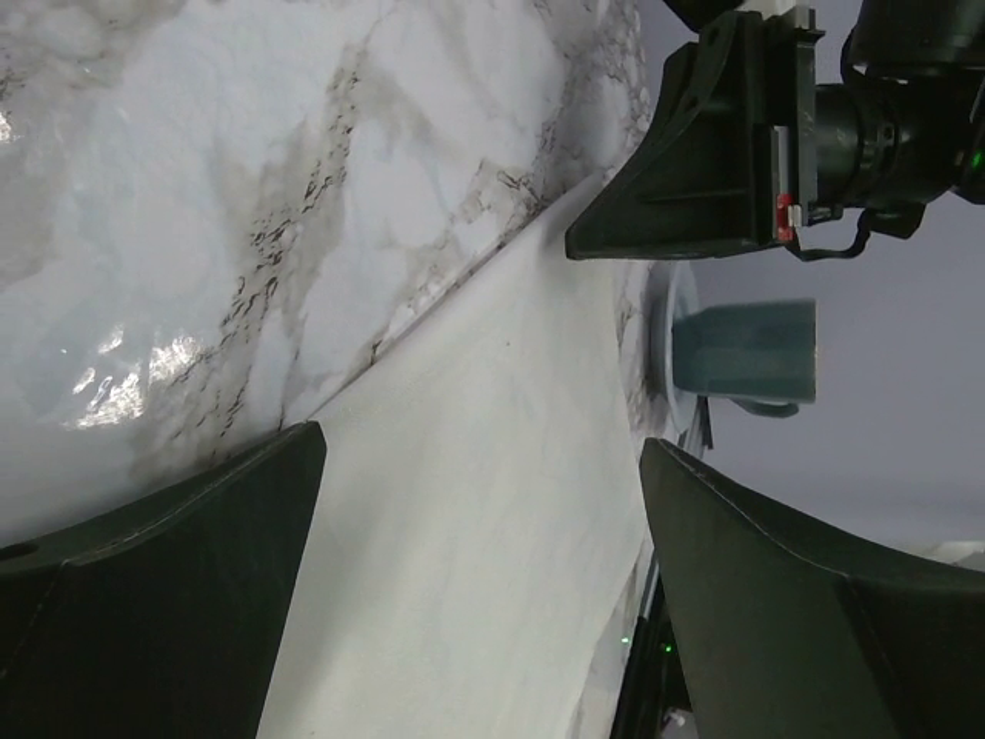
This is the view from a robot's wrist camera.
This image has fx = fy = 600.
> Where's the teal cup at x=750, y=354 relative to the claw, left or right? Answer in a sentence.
To reach the teal cup at x=750, y=354, the hand has to go right.
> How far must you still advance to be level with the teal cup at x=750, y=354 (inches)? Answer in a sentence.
Along the gripper's pointing direction, the teal cup at x=750, y=354 lies ahead of the fingertips by 9.1 inches.
